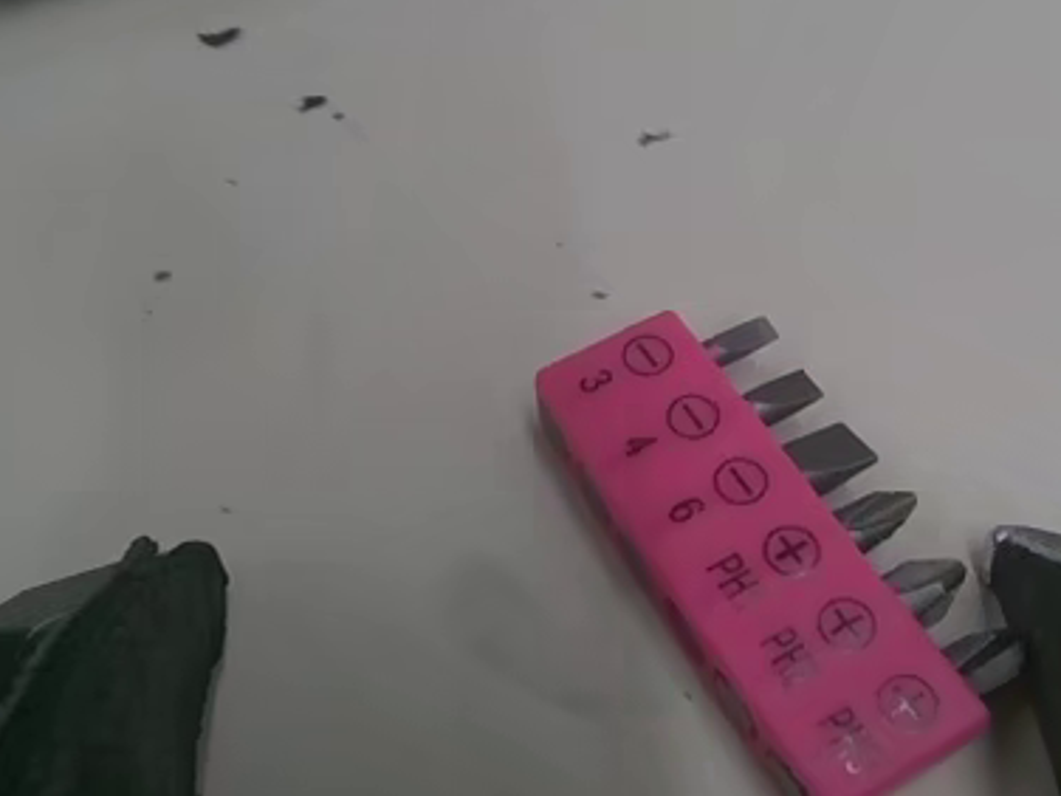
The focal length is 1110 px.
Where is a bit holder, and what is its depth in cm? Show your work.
Pixel: (760, 577)
Endpoints: (602, 343), (908, 777)
Span in pixels = sqrt((908 - 602)^2 + (777 - 343)^2) = 531 px
True span: about 4.6 cm
Distance from the camera = focal length * true span / span in pixels = 1110 * 4.6 / 531 = 9.6 cm
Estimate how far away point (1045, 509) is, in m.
0.104
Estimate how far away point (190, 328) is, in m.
0.119
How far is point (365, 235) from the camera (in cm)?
12.4
